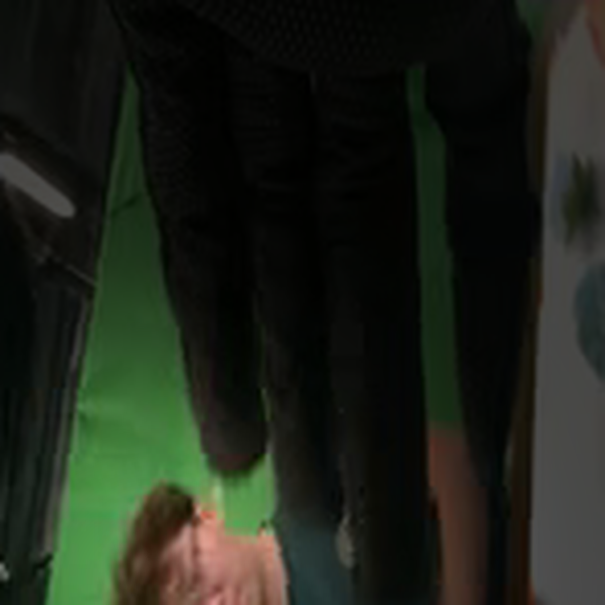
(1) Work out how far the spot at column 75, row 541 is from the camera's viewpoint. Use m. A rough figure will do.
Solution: 1.5 m.
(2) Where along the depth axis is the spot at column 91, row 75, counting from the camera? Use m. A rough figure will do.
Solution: The depth is 2.8 m.
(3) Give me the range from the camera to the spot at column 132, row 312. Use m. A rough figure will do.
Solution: 1.5 m or so.
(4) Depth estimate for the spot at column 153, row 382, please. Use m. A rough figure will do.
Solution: Close to 1.5 m.
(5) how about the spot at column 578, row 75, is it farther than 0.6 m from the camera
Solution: no
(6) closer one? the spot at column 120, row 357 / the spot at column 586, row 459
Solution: The spot at column 586, row 459, by the look of it.
